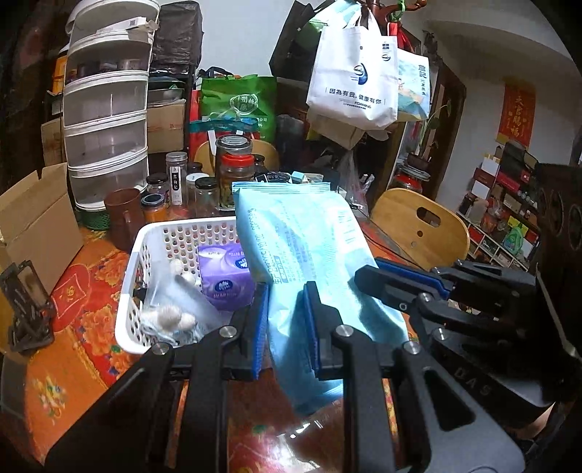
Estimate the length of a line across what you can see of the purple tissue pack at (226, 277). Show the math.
Physical size ≈ 9.1 cm
Edge pixels: (223, 244), (230, 312)
Size in the image = √((230 - 223)² + (312 - 244)²) = 68 px
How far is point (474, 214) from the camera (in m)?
2.021
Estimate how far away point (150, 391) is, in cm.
4.4
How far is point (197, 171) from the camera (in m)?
0.579
